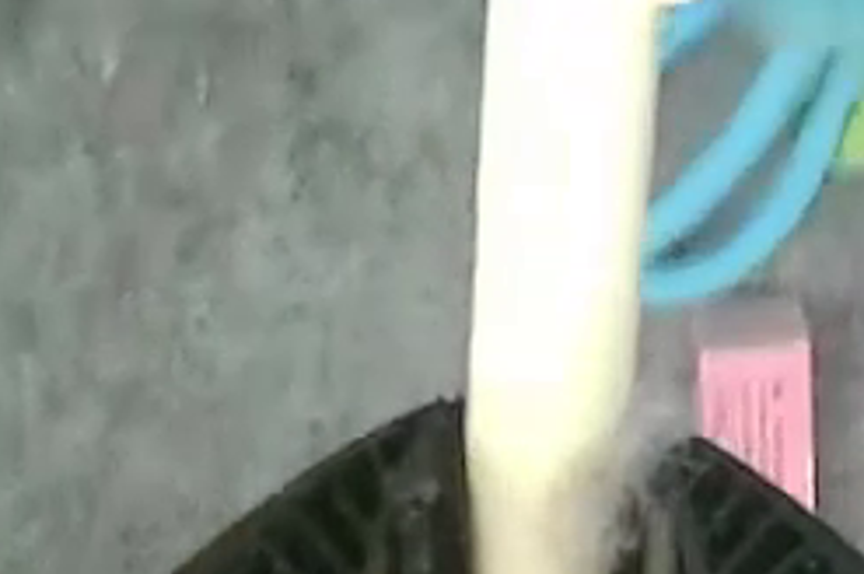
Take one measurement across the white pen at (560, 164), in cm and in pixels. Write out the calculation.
True size ≈ 1.2 cm
Edges: (480, 160), (647, 170)
Size in pixels = √((647 − 480)² + (170 − 160)²) = 167 px
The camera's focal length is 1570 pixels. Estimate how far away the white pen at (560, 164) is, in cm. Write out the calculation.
Distance = focal length × true size / size in pixels = 1570 × 1.2 / 167 = 11.3 cm
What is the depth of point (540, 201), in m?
0.114
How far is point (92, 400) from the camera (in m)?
0.235
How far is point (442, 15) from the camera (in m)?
0.211
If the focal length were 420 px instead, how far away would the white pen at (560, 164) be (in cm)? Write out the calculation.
Distance = focal length × true size / size in pixels = 420 × 1.2 / 167 = 3.0 cm
